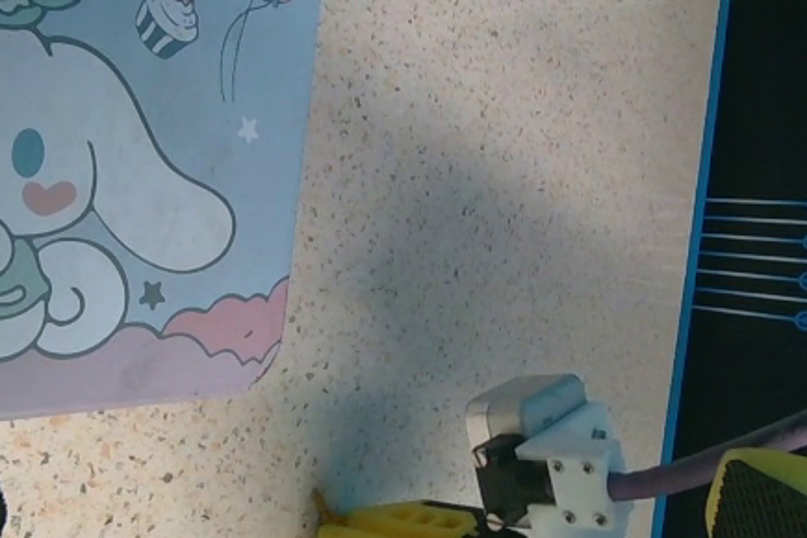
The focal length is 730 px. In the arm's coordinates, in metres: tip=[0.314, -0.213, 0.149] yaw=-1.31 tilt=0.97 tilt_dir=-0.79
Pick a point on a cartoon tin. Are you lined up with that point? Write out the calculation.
Cartoon tin: at (25, 145)
Where the gripper would land if lowered straight down: (84, 392)
Gap right in the picture ≈ -0.012 m
Gap up in the picture ≈ 0.045 m
Picture right, in the arm's axes = (cos(yaw), sin(yaw)) = (cos(-1.31), sin(-1.31)) = (0.258, -0.966)
Picture up, in the arm's axes = (-sin(yaw), cos(yaw)) = (0.966, 0.258)
Move = gap right * picture right + gap up * picture up = -0.012 * (0.258, -0.966) + 0.045 * (0.966, 0.258) = (0.040, 0.023) m
New position = tip + move = (0.314, -0.213) + (0.040, 0.023) = (0.354, -0.190) m
Distance to move = sqrt(0.040^2 + 0.023^2) = 0.046 m
Lined up (within 0.02 m)? 0.046 >= 0.02, so no
